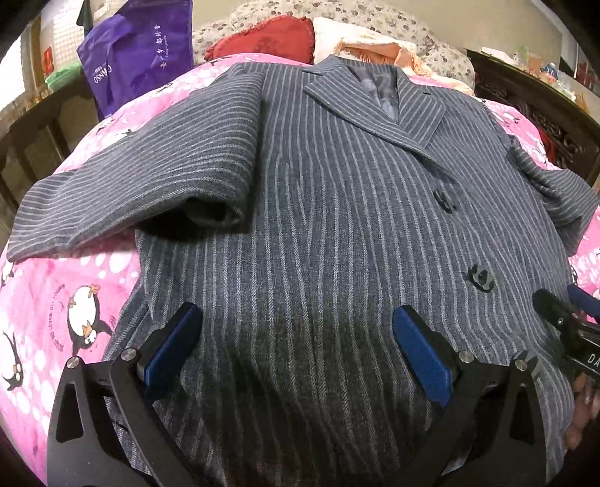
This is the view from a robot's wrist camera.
Please tell me the depth of the surface at (221, 120) as seen from the camera.
=> 0.132 m
Can you tell how far the surface at (296, 443) is from the camera?
=> 0.065 m
Tell me if the surface at (245, 155) is beyond 0.2 m from the camera.
=> nope
I'd like the distance from the camera to the surface at (473, 205).
=> 0.148 m
From the camera, how far is the surface at (423, 101)?
=> 0.223 m
The surface at (114, 281) is how far from the camera?
=> 0.113 m
At what distance from the camera does the surface at (264, 316) appear?
=> 0.098 m
